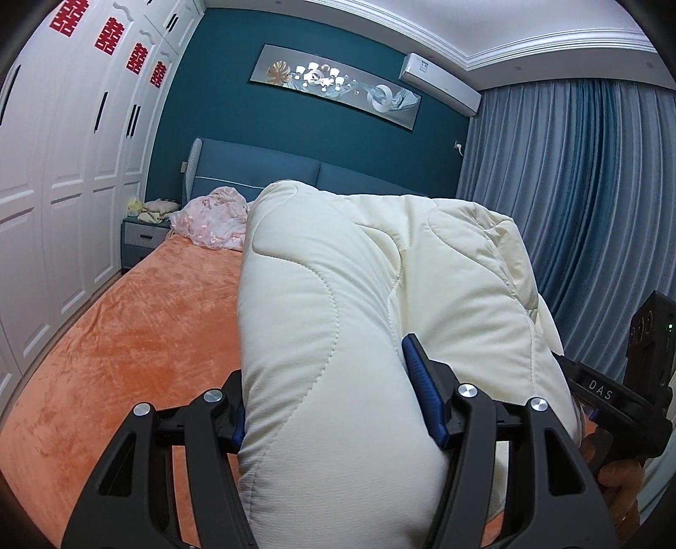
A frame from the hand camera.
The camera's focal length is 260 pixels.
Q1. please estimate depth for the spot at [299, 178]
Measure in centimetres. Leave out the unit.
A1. 183

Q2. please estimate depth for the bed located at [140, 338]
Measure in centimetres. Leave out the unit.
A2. 52

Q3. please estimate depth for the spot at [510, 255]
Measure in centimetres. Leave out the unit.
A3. 21

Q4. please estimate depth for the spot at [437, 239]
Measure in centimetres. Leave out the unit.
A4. 20

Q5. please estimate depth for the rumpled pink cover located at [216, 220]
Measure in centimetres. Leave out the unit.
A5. 137

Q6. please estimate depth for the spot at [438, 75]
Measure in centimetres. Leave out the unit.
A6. 177

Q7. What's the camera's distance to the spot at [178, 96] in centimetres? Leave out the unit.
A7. 144

